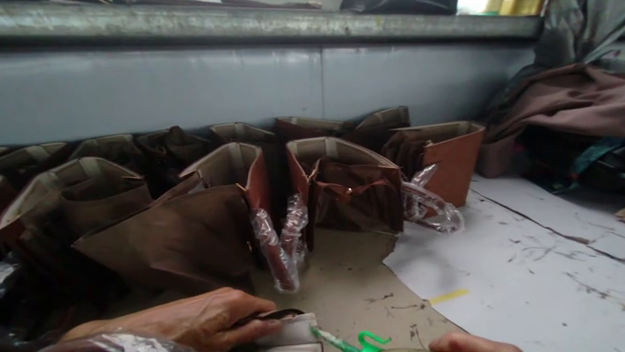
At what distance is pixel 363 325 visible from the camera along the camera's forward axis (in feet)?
1.128

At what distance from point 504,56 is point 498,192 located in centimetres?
76.6

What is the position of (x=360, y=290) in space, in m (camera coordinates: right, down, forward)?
(0.073, 0.230, 0.403)

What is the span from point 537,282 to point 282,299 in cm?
38.4

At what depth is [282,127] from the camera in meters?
0.768

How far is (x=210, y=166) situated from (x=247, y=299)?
0.327m

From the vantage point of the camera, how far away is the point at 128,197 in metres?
0.368

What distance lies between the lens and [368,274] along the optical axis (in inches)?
17.17

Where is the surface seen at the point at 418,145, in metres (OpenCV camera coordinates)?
(0.205, -0.077, 0.546)

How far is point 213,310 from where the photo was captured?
20.9cm

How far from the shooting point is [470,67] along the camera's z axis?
1.046 metres

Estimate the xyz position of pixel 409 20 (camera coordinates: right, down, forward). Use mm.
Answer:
(212, -451, 643)

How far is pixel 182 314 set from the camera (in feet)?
0.658

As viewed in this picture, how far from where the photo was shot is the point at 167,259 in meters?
0.321

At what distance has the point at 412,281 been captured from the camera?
418 millimetres

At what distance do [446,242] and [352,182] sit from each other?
0.777ft

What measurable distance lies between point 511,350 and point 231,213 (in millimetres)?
354
